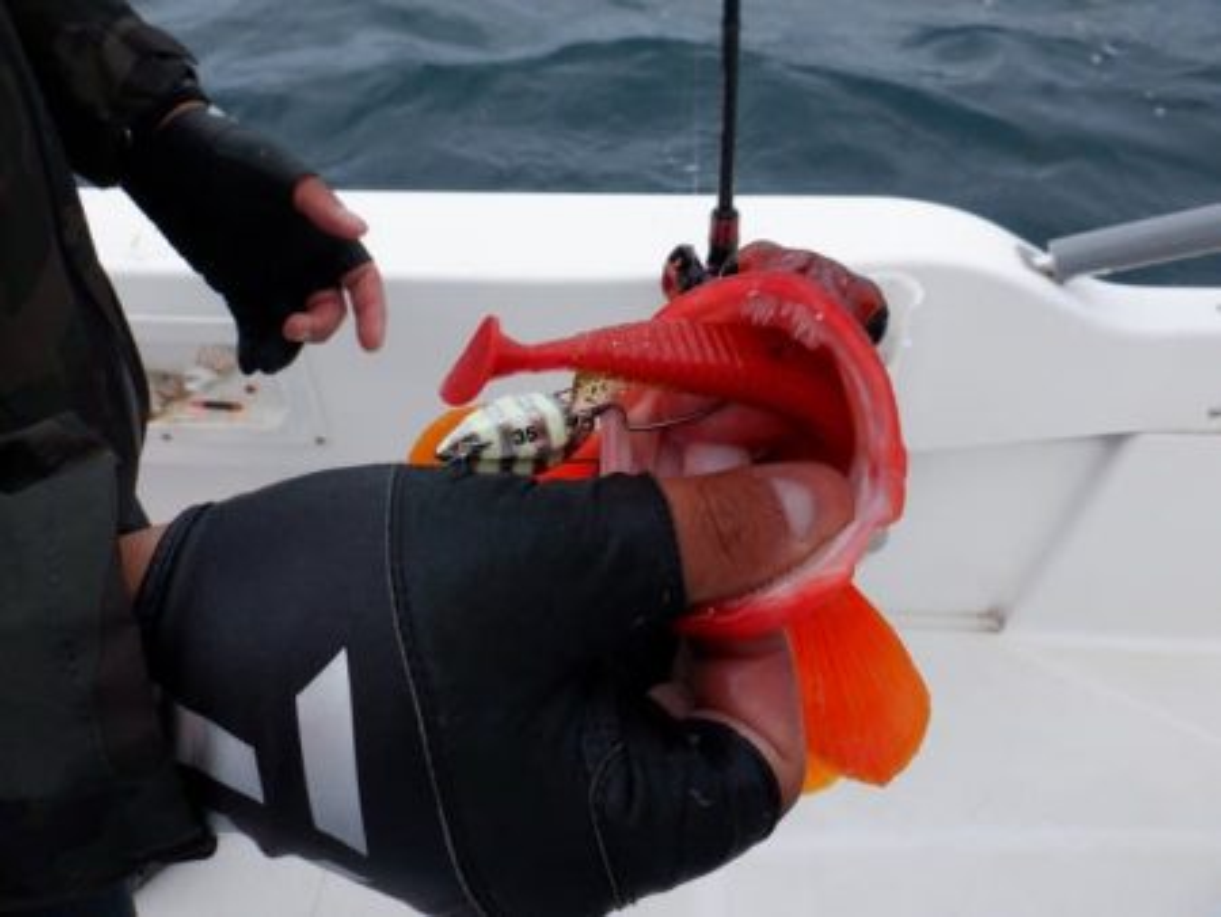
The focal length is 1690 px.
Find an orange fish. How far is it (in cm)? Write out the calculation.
Position in the image: (758, 411)
Opposite edges: (666, 307), (921, 742)
Size in pixels = sqrt((921 - 666)^2 + (742 - 307)^2) = 504 px
Actual size: about 16.4 cm
Distance = focal length * actual size / size in pixels = 1690 * 16.4 / 504 = 55.0 cm
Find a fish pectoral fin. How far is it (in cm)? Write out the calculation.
Position in the image: (858, 690)
Opposite edges: (834, 598), (885, 782)
Size in pixels = sqrt((885 - 834)^2 + (782 - 598)^2) = 191 px
Actual size: about 6.3 cm
Distance = focal length * actual size / size in pixels = 1690 * 6.3 / 191 = 55.7 cm
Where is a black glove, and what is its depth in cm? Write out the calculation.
Position in the image: (237, 226)
Opposite edges: (169, 123), (299, 348)
Size in pixels = sqrt((299 - 169)^2 + (348 - 123)^2) = 260 px
Actual size: about 11.4 cm
Distance = focal length * actual size / size in pixels = 1690 * 11.4 / 260 = 74.1 cm
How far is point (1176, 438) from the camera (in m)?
0.861
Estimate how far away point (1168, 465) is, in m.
0.868
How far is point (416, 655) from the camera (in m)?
0.468
